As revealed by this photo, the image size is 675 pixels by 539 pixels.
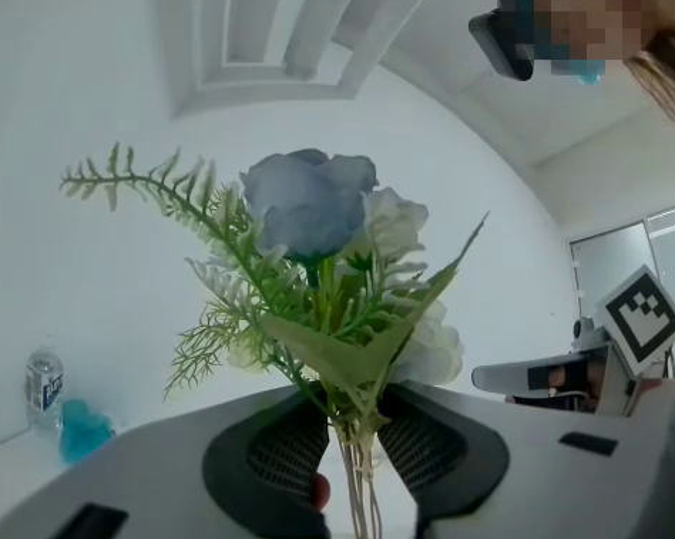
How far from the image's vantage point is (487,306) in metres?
0.795

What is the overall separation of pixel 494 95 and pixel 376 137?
189.0cm

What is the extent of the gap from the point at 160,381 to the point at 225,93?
855 millimetres

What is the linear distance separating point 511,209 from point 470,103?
4.323 feet

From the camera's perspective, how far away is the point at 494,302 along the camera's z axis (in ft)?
2.706

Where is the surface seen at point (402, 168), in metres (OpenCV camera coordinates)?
(0.248, -0.393, 0.767)

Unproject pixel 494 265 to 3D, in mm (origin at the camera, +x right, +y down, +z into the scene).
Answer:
(748, -22, 884)

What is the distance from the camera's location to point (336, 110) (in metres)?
0.715

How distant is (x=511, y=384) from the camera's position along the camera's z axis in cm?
13.9

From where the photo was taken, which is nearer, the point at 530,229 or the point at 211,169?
the point at 211,169

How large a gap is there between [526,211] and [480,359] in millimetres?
1272

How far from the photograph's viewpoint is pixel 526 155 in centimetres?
194.8

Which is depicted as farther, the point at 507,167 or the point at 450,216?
the point at 507,167

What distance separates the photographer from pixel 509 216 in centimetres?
107.8

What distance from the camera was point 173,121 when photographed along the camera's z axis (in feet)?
1.565

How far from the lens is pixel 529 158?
1.992 m

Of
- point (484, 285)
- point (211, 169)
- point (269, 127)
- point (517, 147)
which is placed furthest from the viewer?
point (517, 147)

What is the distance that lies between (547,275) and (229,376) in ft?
6.451

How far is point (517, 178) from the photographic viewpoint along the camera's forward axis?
1348 mm

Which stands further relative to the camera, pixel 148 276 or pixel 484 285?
pixel 484 285

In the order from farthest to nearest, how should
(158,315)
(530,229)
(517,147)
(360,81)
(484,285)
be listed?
(517,147) > (530,229) > (484,285) > (360,81) > (158,315)

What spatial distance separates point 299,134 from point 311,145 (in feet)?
0.185

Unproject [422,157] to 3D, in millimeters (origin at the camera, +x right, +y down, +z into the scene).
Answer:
(367, -495, 840)
